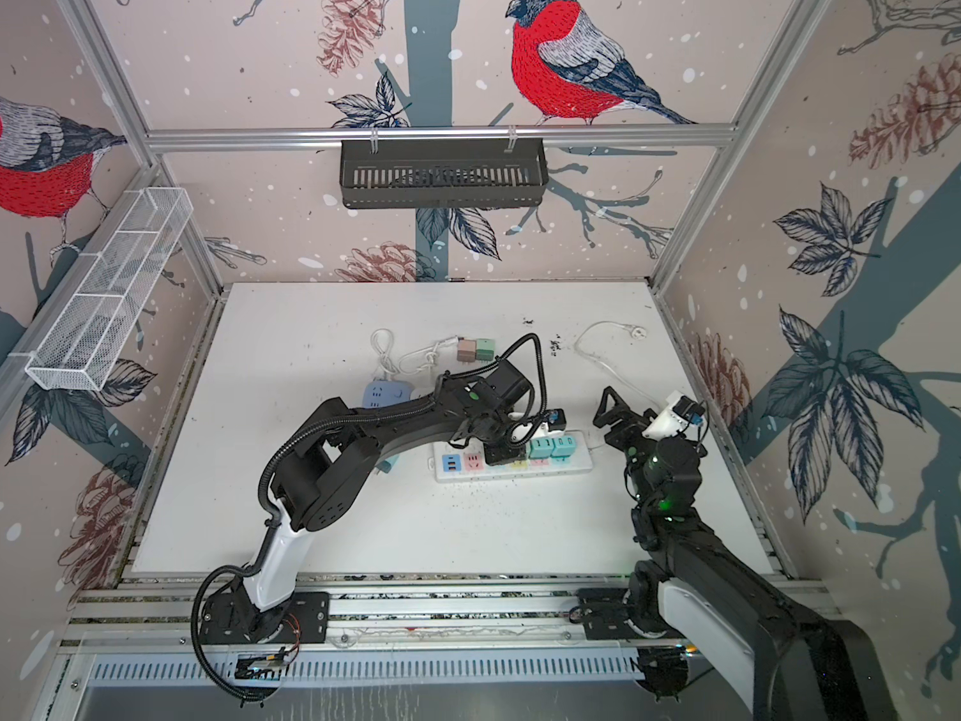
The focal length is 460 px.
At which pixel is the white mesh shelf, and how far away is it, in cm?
(147, 220), 92.6 cm
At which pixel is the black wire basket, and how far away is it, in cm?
(413, 174), 107.6 cm
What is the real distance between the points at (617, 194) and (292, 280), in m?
0.847
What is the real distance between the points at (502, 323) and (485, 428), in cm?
49.3
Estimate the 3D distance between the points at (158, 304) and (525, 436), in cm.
82.0
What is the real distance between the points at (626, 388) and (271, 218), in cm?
90.8
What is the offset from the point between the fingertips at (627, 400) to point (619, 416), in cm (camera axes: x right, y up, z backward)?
-5.2, -1.2, 8.5
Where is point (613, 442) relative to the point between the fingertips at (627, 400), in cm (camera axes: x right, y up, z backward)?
-5.5, -5.9, 7.1
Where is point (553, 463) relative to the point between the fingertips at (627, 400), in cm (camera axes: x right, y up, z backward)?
-12.4, -12.8, -3.6
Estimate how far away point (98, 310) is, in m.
0.767
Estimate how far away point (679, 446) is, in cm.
66.3
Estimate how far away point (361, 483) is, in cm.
52.1
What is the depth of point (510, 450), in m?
0.784
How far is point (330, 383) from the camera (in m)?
1.038
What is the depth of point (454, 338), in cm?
109.3
